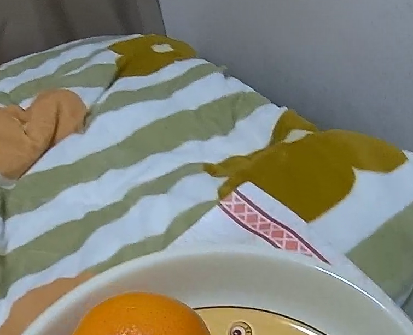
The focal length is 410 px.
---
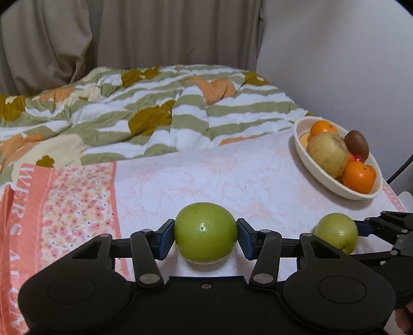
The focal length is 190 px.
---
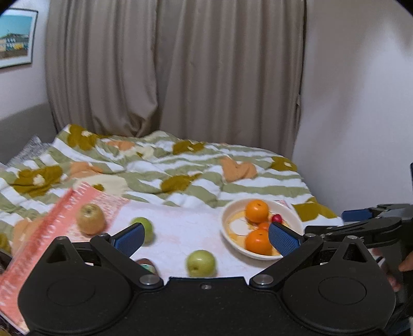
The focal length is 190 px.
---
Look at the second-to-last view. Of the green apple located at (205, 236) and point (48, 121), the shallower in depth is the green apple located at (205, 236).
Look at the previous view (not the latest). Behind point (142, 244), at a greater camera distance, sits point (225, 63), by one thousand one hundred eighty-nine millimetres.
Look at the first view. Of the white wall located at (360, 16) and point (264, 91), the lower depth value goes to the white wall located at (360, 16).
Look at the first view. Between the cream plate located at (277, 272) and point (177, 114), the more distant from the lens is point (177, 114).
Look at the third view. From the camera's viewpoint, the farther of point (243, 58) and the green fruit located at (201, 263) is point (243, 58).
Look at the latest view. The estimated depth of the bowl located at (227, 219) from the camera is four hundred fifty-four millimetres.
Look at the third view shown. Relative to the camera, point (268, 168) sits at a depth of one thousand one hundred thirty millimetres.
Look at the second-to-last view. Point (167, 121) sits five hundred seventy-eight millimetres from the camera.
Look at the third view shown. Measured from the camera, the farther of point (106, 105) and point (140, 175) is point (106, 105).
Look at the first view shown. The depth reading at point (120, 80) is eight hundred eighteen millimetres.
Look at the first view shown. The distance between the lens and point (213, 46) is one thousand seventy millimetres.
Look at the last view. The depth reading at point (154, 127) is one thousand four hundred eighty-three millimetres.
